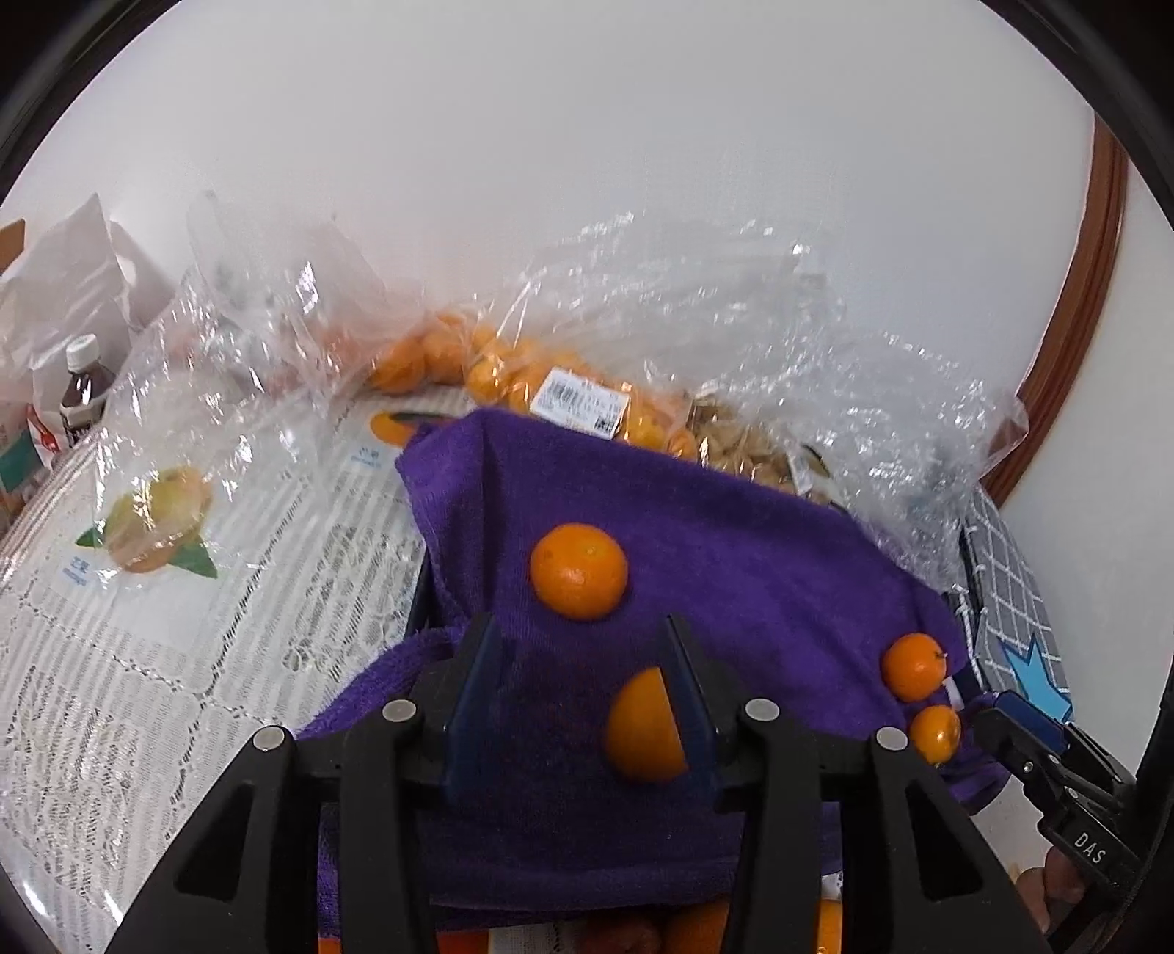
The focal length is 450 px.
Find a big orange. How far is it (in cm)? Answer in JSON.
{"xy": [577, 564], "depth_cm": 17.2}
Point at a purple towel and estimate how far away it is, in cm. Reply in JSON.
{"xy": [784, 591], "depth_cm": 24.3}
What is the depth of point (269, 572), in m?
0.15
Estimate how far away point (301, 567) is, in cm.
16.0
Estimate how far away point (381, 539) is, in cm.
18.8
